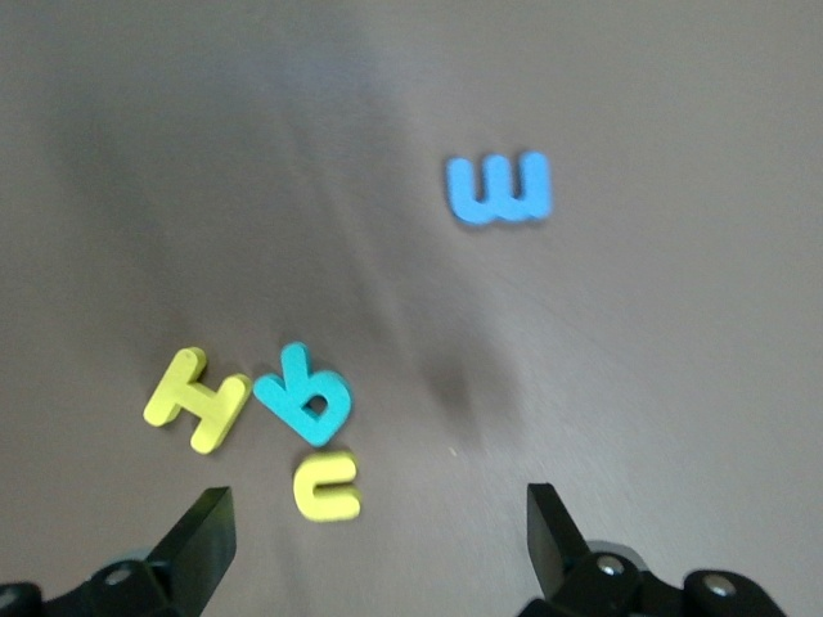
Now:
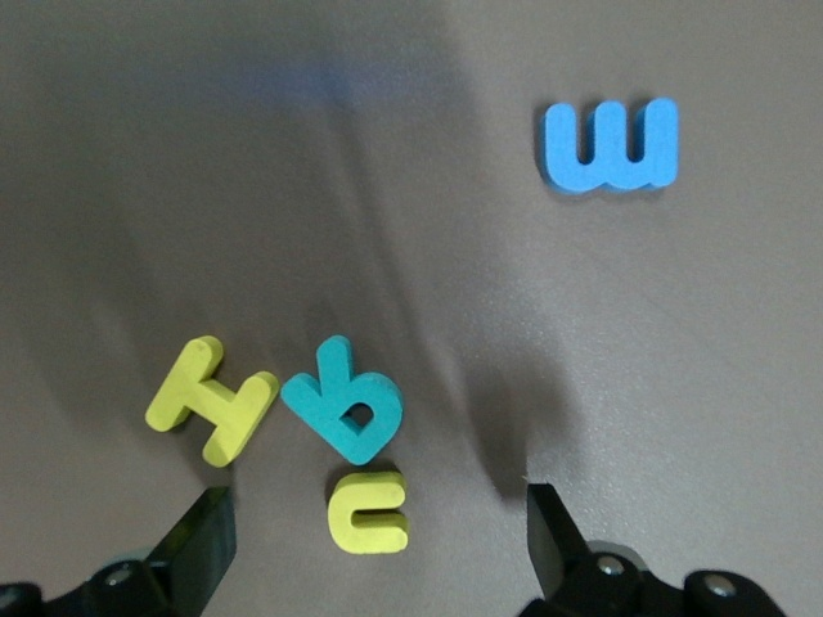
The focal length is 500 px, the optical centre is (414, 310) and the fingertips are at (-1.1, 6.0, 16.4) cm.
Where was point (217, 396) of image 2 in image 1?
[202, 394]
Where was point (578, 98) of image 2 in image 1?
[474, 154]
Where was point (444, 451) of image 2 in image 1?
[386, 432]
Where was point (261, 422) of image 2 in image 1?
[239, 414]
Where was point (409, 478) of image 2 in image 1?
[359, 455]
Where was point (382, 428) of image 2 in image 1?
[335, 415]
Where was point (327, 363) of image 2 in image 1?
[289, 364]
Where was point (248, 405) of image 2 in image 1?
[227, 401]
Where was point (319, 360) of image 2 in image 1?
[283, 362]
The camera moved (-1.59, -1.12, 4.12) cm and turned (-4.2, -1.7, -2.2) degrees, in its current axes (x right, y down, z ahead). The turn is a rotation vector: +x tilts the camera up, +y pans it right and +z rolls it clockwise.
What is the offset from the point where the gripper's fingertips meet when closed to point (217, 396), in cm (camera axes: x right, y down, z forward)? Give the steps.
In image 1: (202, 394)
Lens distortion: small
With the camera's turn undone = (202, 394) rotated by (4.2, 1.7, 2.2) degrees = (219, 348)
Shift in y = 348 - 396 = -48 px
Pixels from centre = 348 - 310 = 38 px
Depth = (focal length × move down - pixels from centre × move ahead) / shift = (500 × (-1.12) - 38 × 4.12) / (-48) = (-560 - 156.56) / (-48) = -716.56 / (-48) = 14.9 cm
Right of the camera = (x - centre x) × depth / focal length = (217 - 414) × 14.9 / 500 = -5.9 cm
Down from the camera = (y - centre y) × depth / focal length = (396 - 310) × 14.9 / 500 = 2.6 cm
Offset = (right, down, depth) - fingertips = (-5.9, 2.6, 14.9) - (-1.1, 6.0, 16.4) = (-4.8, -3.4, -1.5) cm
Between the fingers? no
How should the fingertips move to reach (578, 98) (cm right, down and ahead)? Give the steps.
In image 1: (474, 154)
Lens distortion: small
With the camera's turn undone = (474, 154) rotated by (4.2, 1.7, 2.2) degrees = (498, 115)
Shift in x = 498 - 578 = -80 px
Pixels from centre = 498 - 414 = 84 px
Depth = (focal length × move right - pixels from centre × move ahead) / shift = (500 × (-1.59) - 84 × 4.12) / (-80) = (-795 - 346.08) / (-80) = -1141.08 / (-80) = 14.3 cm
Right of the camera = (x - centre x) × depth / focal length = (578 - 414) × 14.3 / 500 = 4.7 cm
Down from the camera = (y - centre y) × depth / focal length = (98 - 310) × 14.3 / 500 = -6.1 cm
Offset = (right, down, depth) - fingertips = (4.7, -6.1, 14.3) - (-1.1, 6.0, 16.4) = (5.8, -12.1, -2.1) cm
Between the fingers? no
